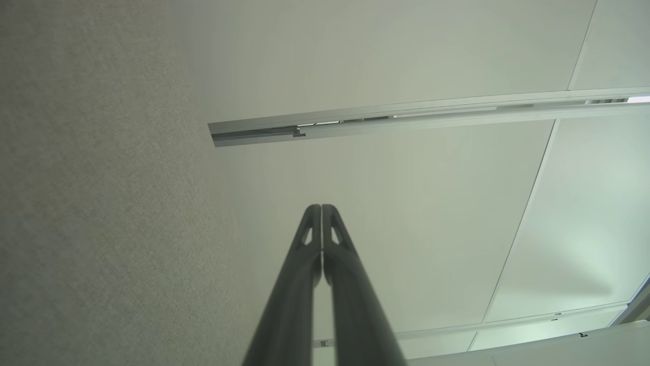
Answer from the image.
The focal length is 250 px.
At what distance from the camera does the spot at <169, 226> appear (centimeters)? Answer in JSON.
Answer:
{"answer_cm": 23.3}
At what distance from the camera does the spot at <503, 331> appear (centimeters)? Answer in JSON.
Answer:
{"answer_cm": 121.5}
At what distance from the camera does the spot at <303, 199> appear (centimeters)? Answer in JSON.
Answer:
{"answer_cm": 80.0}
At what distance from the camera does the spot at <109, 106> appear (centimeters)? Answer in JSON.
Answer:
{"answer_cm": 17.8}
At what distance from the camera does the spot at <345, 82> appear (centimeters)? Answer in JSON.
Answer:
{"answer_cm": 63.4}
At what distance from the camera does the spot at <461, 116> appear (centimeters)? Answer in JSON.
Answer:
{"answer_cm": 69.1}
